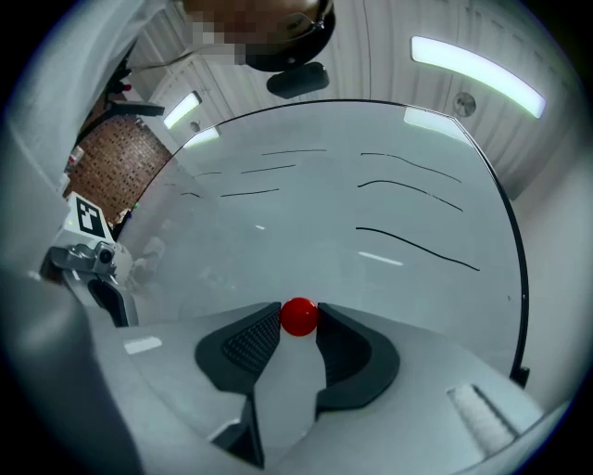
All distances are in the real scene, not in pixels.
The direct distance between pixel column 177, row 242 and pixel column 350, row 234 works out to 264 mm.
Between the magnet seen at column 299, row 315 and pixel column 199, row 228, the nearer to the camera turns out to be the magnet seen at column 299, row 315.
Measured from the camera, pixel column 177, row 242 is 194 mm away.
